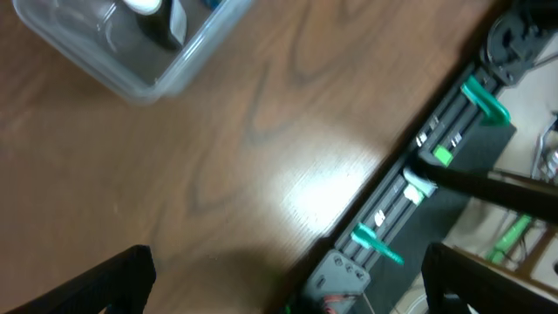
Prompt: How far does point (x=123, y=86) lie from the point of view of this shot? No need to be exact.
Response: ~25 cm

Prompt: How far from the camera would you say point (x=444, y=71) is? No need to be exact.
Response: ~38 cm

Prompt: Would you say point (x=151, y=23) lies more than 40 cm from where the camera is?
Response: no

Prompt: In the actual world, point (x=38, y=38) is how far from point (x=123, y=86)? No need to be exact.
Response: ~17 cm

